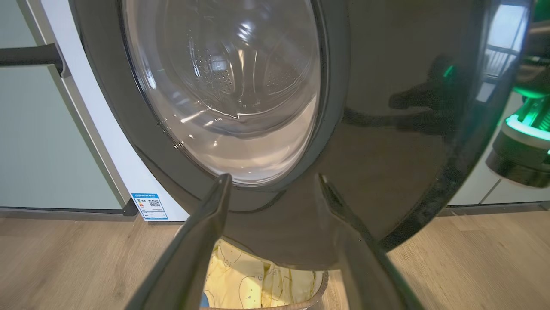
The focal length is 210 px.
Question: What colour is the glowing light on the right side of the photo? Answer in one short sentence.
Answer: The glowing light is green.

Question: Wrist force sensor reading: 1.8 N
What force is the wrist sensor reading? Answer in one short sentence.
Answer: The wrist force sensor reads 1.8 N.

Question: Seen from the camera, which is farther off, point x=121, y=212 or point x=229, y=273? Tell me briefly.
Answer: Point x=121, y=212 is further.

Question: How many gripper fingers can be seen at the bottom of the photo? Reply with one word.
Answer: Two

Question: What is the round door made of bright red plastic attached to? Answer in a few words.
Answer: The door is dark, not red.

